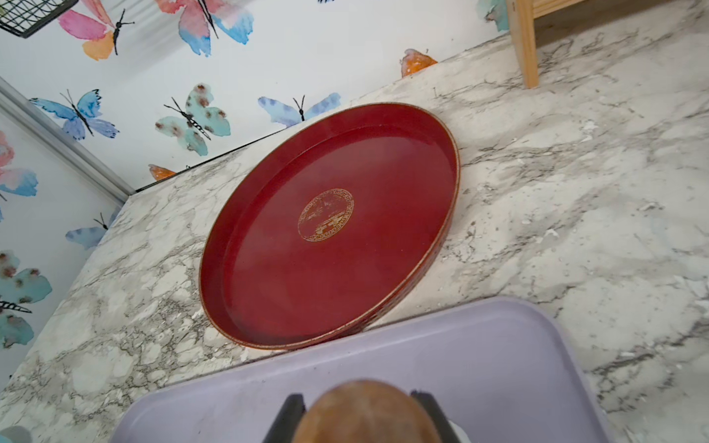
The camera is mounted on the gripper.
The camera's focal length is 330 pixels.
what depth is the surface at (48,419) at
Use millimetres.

It's about 372 mm away.

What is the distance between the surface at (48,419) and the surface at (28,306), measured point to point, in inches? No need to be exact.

Just about 11 in.

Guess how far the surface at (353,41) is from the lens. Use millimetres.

489 mm.

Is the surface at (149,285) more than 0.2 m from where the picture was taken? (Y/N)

Y

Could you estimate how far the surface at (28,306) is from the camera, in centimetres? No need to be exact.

55 cm, roughly.

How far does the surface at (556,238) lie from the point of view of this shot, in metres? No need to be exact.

About 0.25 m from the camera.

